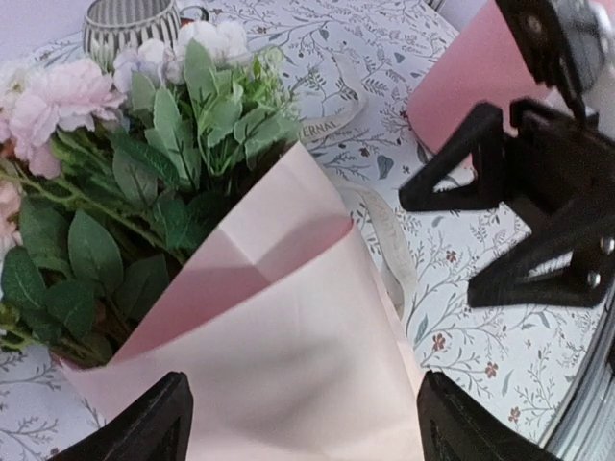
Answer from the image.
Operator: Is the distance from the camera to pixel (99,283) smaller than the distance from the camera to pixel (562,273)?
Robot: no
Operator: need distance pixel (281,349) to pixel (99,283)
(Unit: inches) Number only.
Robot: 5.0
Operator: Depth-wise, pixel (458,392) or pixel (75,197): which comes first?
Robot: pixel (458,392)
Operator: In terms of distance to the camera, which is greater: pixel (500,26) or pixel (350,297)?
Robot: pixel (500,26)
